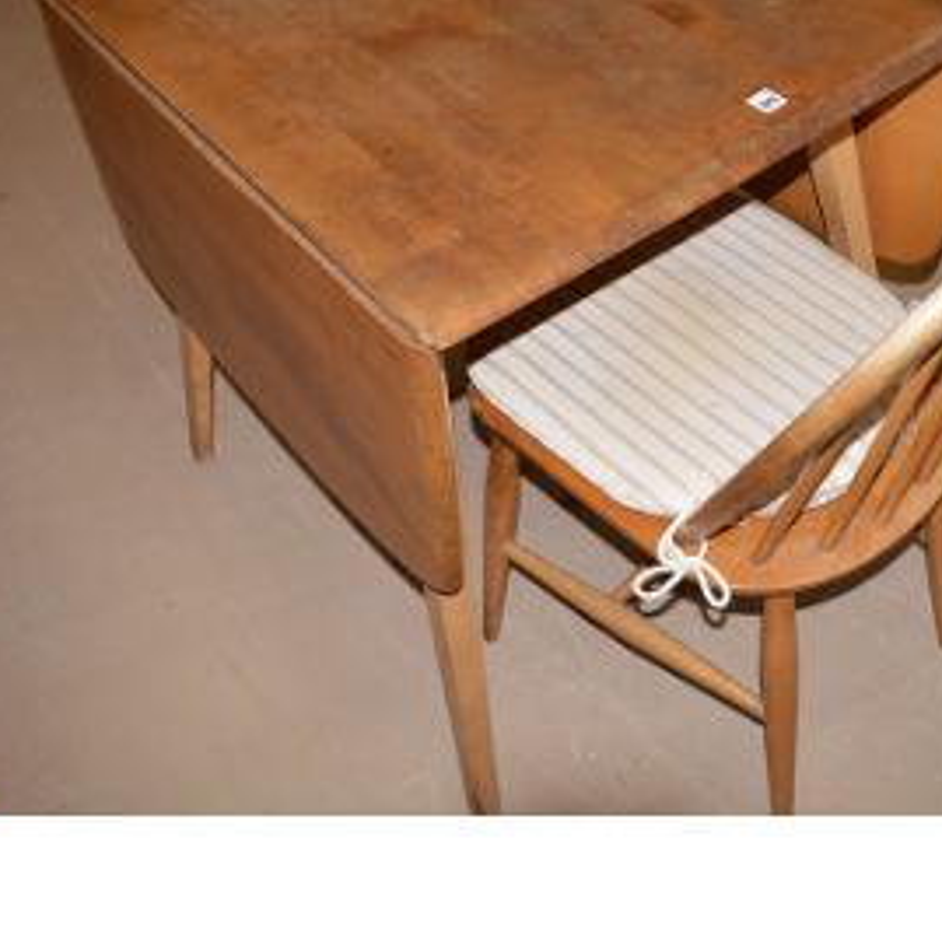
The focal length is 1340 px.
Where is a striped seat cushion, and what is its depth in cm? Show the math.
Position in the image: (691, 362)
Endpoints: (523, 428), (877, 285)
Apparent size = sqrt((877 - 523)^2 + (428 - 285)^2) = 382 px
Physical size ≈ 37.0 cm
Depth = focal length * physical size / apparent size = 1340 * 37.0 / 382 = 129.8 cm
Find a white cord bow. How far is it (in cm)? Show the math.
Position in the image: (681, 572)
Endpoints: (646, 569), (730, 586)
Apparent size = sqrt((730 - 646)^2 + (586 - 569)^2) = 86 px
Physical size ≈ 7.4 cm
Depth = focal length * physical size / apparent size = 1340 * 7.4 / 86 = 115.3 cm
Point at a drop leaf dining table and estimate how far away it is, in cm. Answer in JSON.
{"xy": [485, 127], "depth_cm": 113.4}
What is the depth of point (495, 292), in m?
0.998
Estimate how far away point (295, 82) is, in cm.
116.7
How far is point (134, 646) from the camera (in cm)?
157.9
